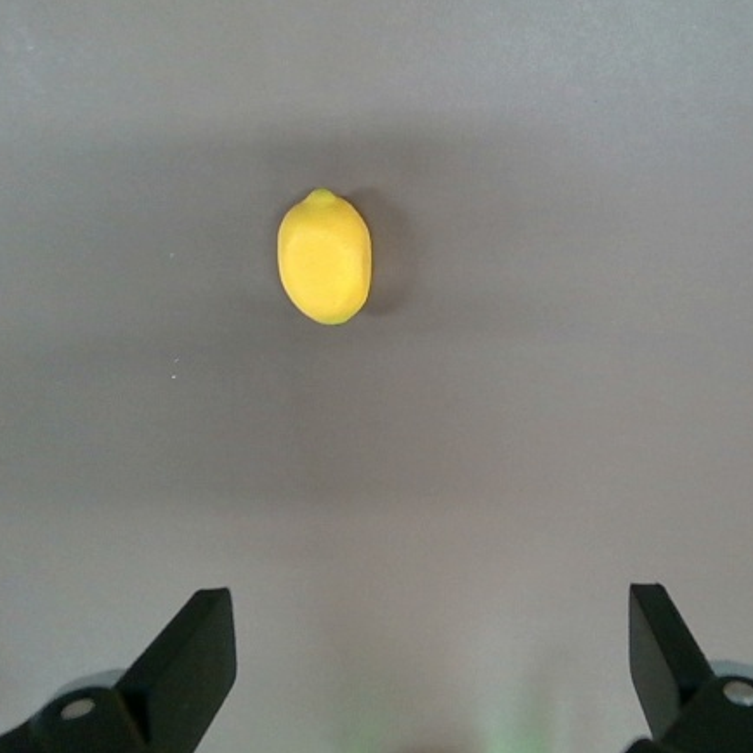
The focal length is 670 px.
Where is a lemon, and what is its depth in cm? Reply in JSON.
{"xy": [323, 233], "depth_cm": 44.0}
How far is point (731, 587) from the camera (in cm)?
58.2
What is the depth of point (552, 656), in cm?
61.7
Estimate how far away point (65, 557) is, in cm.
59.0
